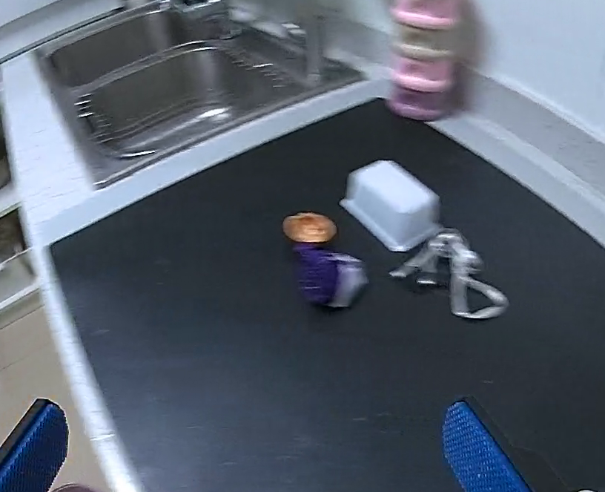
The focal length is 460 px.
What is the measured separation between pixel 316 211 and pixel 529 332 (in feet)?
0.715

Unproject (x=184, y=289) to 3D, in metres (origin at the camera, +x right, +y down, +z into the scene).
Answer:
(-0.098, 0.035, 0.368)

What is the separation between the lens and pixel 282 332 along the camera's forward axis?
13.15 inches

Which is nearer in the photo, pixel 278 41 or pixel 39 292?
pixel 278 41

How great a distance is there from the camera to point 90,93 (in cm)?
70.1

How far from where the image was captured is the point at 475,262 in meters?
0.361

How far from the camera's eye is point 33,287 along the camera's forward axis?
1363 mm

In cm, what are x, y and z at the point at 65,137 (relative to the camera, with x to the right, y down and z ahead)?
(-33.2, -16.0, 57.3)

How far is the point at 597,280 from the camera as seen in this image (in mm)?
353

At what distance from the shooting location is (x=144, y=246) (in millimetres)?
405

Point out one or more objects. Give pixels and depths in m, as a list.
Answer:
- orange lid (310, 227): 0.395 m
- purple crumpled wrapper (328, 279): 0.333 m
- steel sink (171, 88): 0.799 m
- silvery crumpled wrapper (457, 271): 0.361 m
- white plastic box (392, 205): 0.374 m
- pink stacked container (422, 35): 0.458 m

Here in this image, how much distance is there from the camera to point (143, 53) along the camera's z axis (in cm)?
106.4

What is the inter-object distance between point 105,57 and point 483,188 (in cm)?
98.3

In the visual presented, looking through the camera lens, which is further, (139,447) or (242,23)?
(242,23)

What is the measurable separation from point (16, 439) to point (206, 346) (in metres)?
0.252

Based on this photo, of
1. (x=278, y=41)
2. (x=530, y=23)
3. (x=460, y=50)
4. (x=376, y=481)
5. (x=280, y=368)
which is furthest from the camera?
(x=278, y=41)

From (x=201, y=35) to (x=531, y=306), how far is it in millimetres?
822

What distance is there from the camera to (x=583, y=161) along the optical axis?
432 mm
